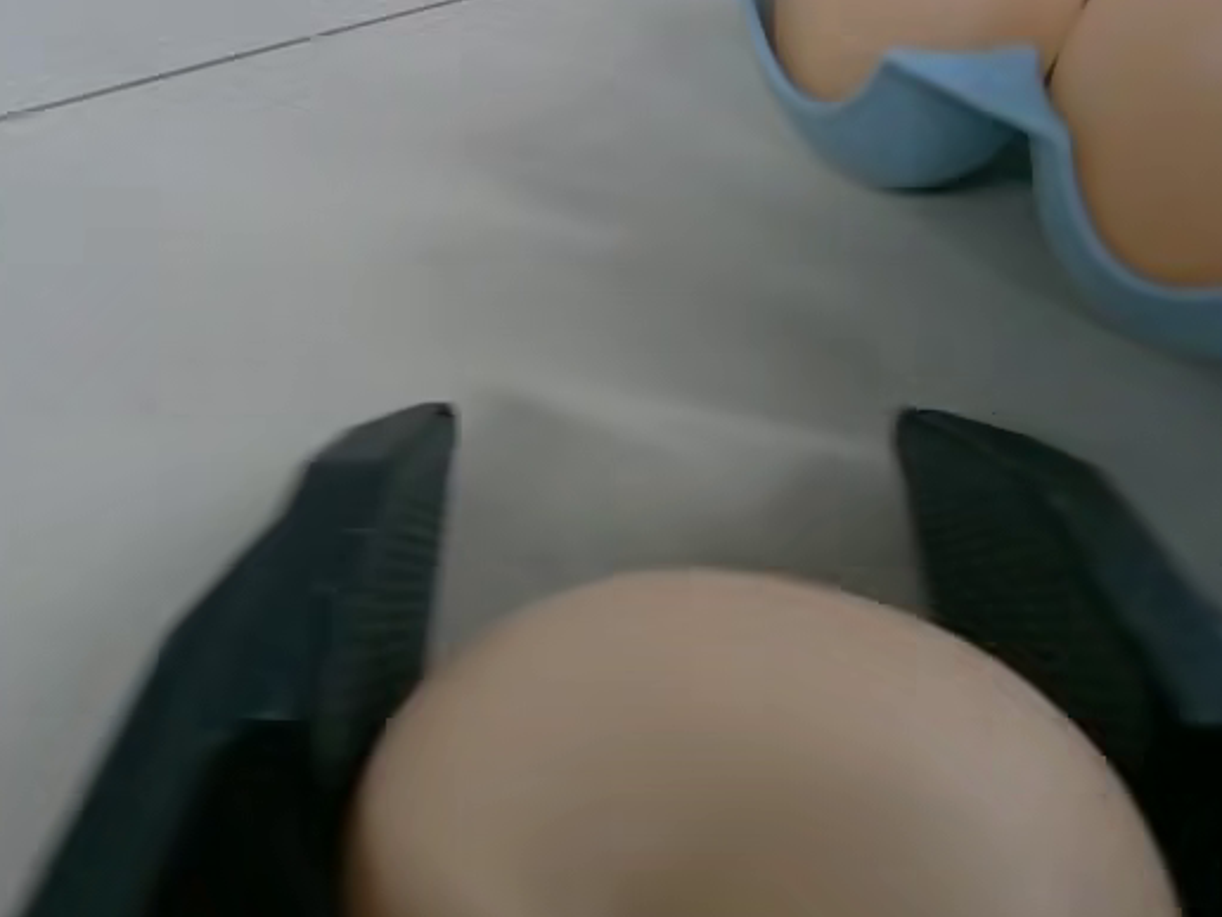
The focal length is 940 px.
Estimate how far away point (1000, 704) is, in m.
0.060
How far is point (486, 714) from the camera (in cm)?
6.1
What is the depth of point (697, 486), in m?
0.105
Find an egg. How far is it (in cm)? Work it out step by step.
Location: (678, 757)
Endpoints: (375, 758), (1100, 758)
Span in pixels = 1100 - 375 = 725 px
True span ≈ 4.8 cm
Distance = focal length · true span / span in pixels = 940 · 4.8 / 725 = 6.2 cm
